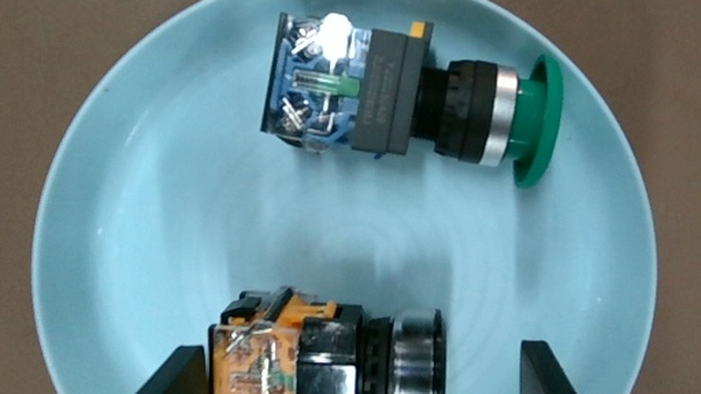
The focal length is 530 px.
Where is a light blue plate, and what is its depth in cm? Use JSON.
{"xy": [178, 208], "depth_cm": 17.2}
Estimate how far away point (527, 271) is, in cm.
17.5
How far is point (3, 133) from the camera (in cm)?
17.2
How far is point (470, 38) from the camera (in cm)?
16.0
